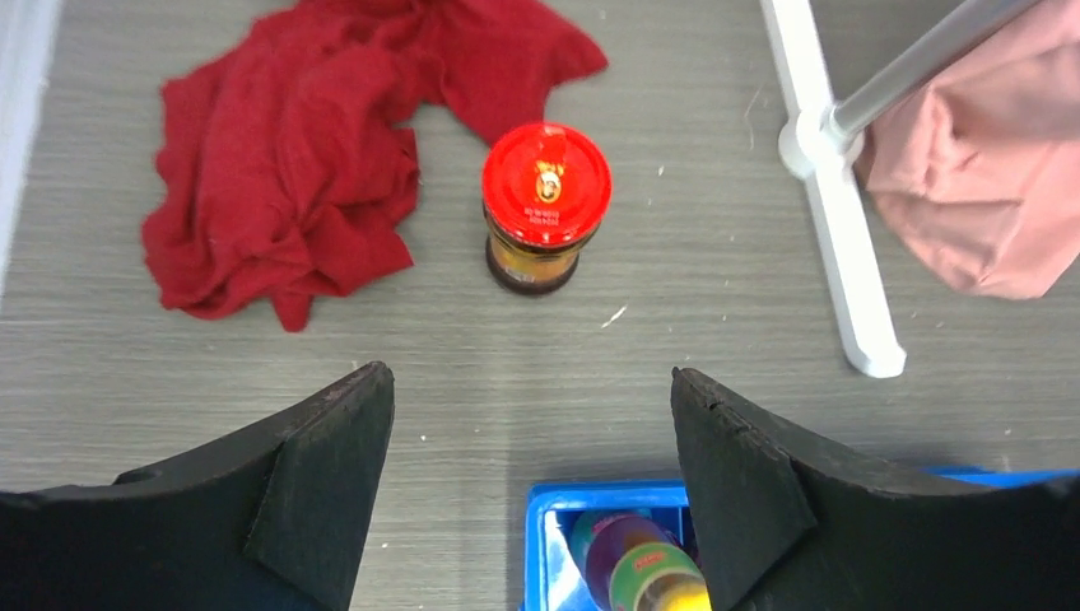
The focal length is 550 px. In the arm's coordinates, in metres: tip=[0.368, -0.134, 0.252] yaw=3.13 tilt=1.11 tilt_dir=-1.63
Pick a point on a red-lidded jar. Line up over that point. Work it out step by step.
Red-lidded jar: pixel (545, 181)
Where the gripper would land: (502, 415)
Offset right in the picture ≈ 0.016 m
Offset up in the picture ≈ 0.108 m
Picture right, in the arm's axes = (cos(yaw), sin(yaw)) = (cos(3.13), sin(3.13)) = (-1.000, 0.012)
Picture up, in the arm's axes = (-sin(yaw), cos(yaw)) = (-0.012, -1.000)
Move = offset right * picture right + offset up * picture up = 0.016 * (-1.000, 0.012) + 0.108 * (-0.012, -1.000) = (-0.017, -0.108) m
New position = tip + move = (0.368, -0.134) + (-0.017, -0.108) = (0.351, -0.242) m
Length of the move = sqrt((-0.017)^2 + (-0.108)^2) = 0.109 m
Lined up to begin with (within 0.02 m)? 0.109 >= 0.02, so no
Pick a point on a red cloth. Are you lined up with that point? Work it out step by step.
Red cloth: pixel (287, 155)
Where the gripper would land: (502, 415)
Offset right in the picture ≈ -0.140 m
Offset up in the picture ≈ 0.157 m
Picture right, in the arm's axes = (cos(yaw), sin(yaw)) = (cos(3.13), sin(3.13)) = (-1.000, 0.012)
Picture up, in the arm's axes = (-sin(yaw), cos(yaw)) = (-0.012, -1.000)
Move = offset right * picture right + offset up * picture up = -0.140 * (-1.000, 0.012) + 0.157 * (-0.012, -1.000) = (0.138, -0.159) m
New position = tip + move = (0.368, -0.134) + (0.138, -0.159) = (0.506, -0.293) m
Length of the move = sqrt(0.138^2 + (-0.159)^2) = 0.211 m
Lined up (within 0.02 m)? 0.211 >= 0.02, so no
